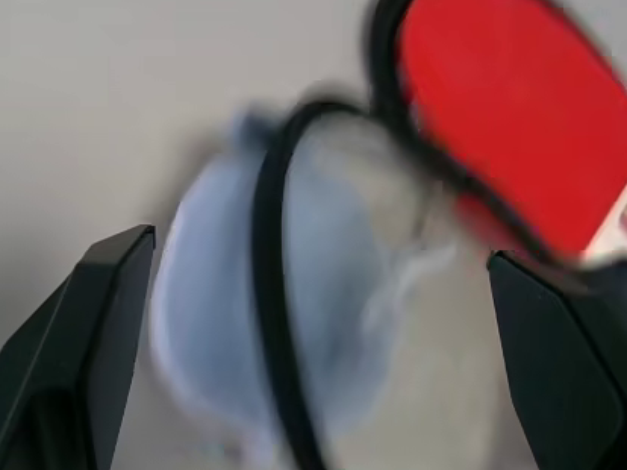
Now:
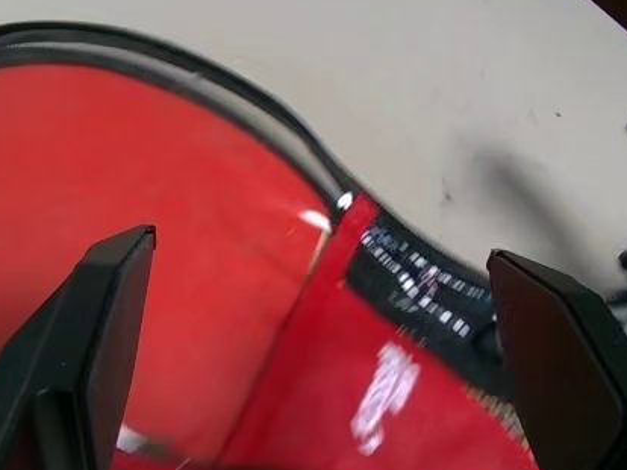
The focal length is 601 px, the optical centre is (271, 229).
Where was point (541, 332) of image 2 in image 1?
on the gripper
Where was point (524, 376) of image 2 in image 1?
on the gripper
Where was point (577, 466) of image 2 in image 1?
on the gripper
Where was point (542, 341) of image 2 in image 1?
on the gripper
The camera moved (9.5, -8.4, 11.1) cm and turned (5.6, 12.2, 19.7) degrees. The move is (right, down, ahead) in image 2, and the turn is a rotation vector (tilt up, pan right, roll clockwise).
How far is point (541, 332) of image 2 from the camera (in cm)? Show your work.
Same point in image 1: it moves with the camera, so can't triangulate
Estimated depth ≈ 10.6 cm
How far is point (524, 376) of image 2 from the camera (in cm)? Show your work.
Same point in image 1: it moves with the camera, so can't triangulate
Estimated depth ≈ 11.1 cm
